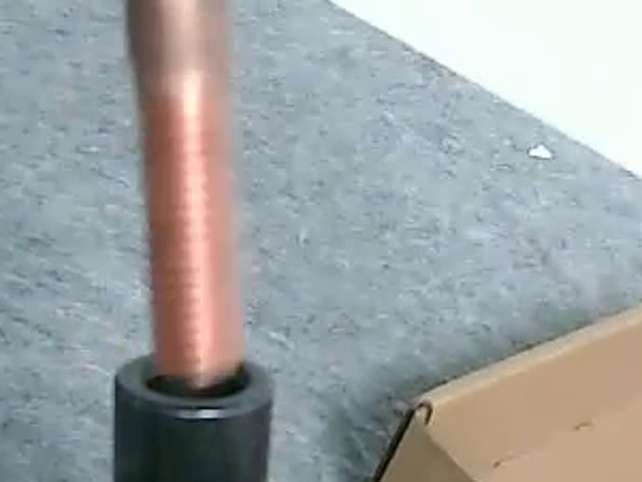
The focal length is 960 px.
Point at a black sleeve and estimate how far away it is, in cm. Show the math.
Position in the image: (193, 438)
Edges: (113, 429), (268, 439)
Size in the image = sqrt((268 - 113)**2 + (439 - 429)**2) = 155 px
Physical size ~ 1.7 cm
Depth = focal length * physical size / size in the image = 960 * 1.7 / 155 = 10.5 cm
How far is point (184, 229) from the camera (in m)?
0.101
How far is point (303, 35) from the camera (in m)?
0.474
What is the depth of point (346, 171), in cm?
39.4
